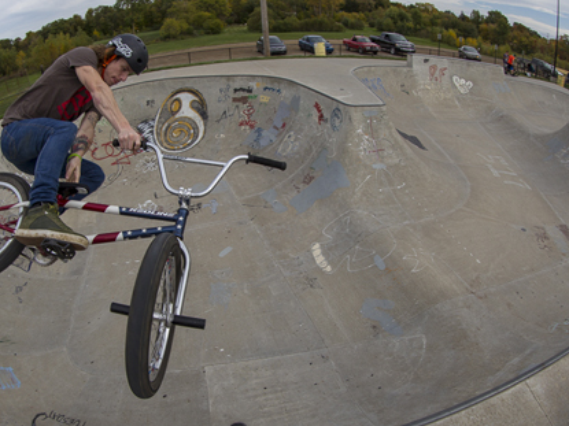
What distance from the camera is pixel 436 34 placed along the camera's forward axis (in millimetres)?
55109

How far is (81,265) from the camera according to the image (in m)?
7.24

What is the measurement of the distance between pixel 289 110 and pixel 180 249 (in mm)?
9218

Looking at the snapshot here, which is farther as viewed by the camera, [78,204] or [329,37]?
[329,37]

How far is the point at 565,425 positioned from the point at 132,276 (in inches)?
239

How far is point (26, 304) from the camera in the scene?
19.9 ft

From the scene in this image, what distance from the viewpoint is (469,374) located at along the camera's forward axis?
5.07 metres

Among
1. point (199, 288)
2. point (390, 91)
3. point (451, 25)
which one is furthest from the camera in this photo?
point (451, 25)

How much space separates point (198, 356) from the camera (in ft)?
18.2

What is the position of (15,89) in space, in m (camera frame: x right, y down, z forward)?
(-18.98, -8.71, 27.75)

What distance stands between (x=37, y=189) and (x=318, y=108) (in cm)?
840

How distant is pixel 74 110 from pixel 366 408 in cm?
422

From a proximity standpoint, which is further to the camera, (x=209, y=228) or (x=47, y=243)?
(x=209, y=228)

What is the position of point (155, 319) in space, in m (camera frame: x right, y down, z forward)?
(-0.87, 0.72, 2.65)

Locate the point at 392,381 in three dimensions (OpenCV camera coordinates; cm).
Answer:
(135, 213, 522)

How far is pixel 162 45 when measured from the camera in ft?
108

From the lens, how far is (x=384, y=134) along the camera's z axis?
9.44 m

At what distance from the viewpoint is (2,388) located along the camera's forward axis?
4579 mm

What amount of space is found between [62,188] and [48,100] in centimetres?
74

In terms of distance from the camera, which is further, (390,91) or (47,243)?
(390,91)

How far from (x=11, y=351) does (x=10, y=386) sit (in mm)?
719

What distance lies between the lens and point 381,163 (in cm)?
917

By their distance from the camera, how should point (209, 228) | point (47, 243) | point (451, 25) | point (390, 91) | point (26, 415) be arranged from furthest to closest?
point (451, 25) > point (390, 91) > point (209, 228) > point (26, 415) > point (47, 243)
